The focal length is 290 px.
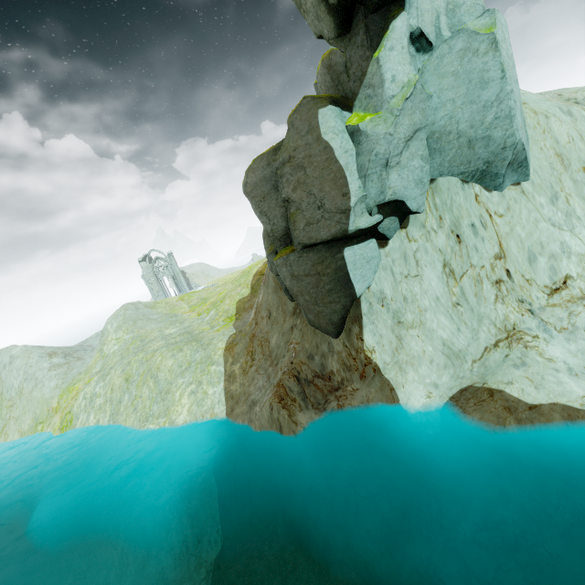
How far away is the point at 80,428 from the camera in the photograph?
2611cm

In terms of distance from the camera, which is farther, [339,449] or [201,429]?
[201,429]

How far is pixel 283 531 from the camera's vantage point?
1427cm

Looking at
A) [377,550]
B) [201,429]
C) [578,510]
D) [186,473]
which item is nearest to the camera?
[578,510]

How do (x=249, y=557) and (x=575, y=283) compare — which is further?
(x=249, y=557)

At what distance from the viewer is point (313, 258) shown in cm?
1459

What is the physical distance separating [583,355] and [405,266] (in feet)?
23.9

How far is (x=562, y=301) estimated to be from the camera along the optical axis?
1174cm

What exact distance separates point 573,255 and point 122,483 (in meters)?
27.6

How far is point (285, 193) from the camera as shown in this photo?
46.5 ft

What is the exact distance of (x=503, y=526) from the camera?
31.7 ft

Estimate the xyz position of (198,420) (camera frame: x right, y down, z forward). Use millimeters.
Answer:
(-6181, 8412, 19297)

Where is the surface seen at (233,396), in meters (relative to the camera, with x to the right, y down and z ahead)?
(-3.86, 6.80, 19.17)

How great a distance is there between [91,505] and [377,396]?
67.7 ft

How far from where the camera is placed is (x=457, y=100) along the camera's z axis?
11.5 m

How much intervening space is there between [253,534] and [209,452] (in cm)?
487

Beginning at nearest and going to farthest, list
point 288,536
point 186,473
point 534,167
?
1. point 534,167
2. point 288,536
3. point 186,473

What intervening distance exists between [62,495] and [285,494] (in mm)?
18148

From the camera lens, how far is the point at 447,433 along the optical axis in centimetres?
1170

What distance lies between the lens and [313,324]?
16.2 m

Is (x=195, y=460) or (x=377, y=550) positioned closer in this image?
(x=377, y=550)

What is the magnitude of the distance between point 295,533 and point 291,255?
13.4 metres

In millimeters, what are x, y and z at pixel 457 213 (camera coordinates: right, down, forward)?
(7289, -3493, 12922)
